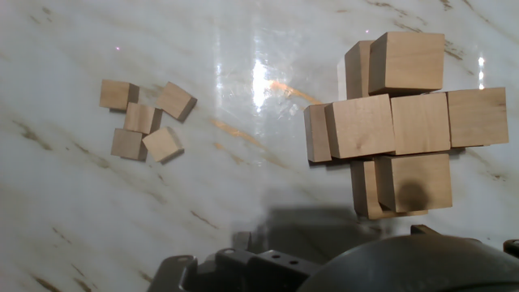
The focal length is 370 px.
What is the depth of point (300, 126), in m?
0.427
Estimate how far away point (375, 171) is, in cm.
36.3
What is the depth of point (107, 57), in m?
0.425
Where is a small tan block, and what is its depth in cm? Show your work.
Position in the image: (175, 100)
Edges: (162, 92), (189, 111)
Apparent span = sqrt((189 - 162)^2 + (111 - 92)^2) = 33 px
True span ≈ 3.5 cm
Distance = focal length * true span / apparent span = 370 * 3.5 / 33 = 39.2 cm
